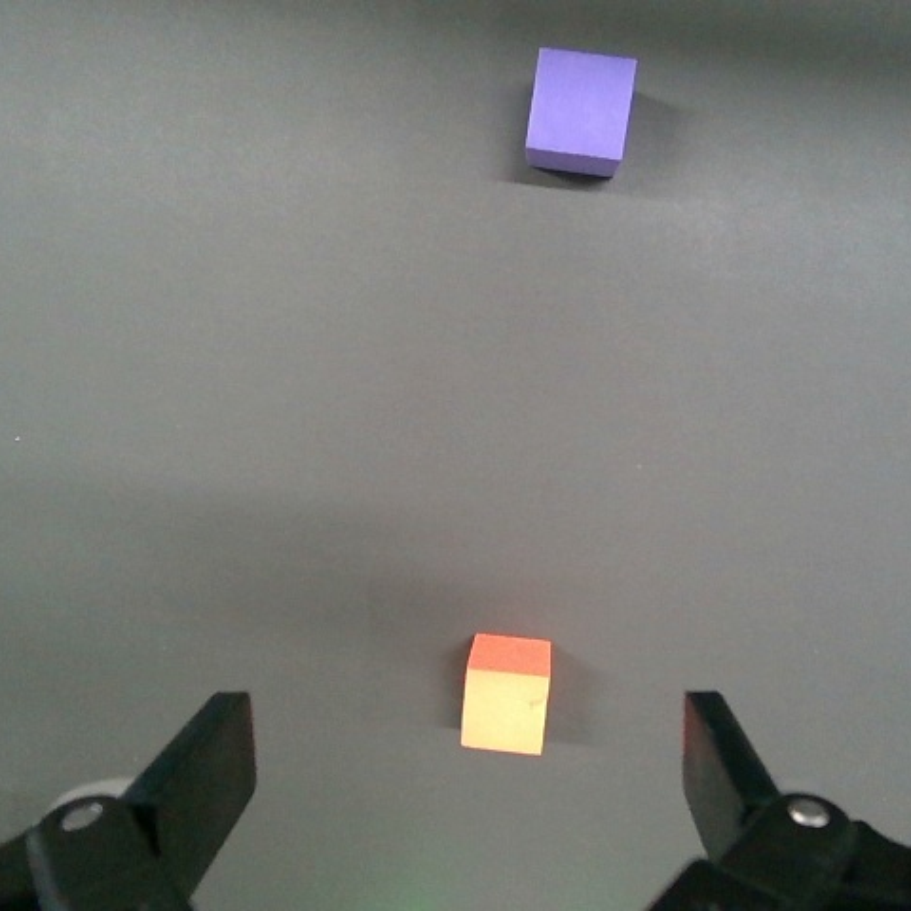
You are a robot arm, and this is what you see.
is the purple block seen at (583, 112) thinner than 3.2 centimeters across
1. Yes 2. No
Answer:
2.
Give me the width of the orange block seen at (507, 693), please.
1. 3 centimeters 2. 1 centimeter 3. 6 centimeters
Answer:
3.
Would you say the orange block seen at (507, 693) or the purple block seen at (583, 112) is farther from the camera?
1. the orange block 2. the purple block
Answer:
1.
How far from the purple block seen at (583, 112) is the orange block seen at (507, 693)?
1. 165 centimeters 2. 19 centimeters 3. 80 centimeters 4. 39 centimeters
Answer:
4.
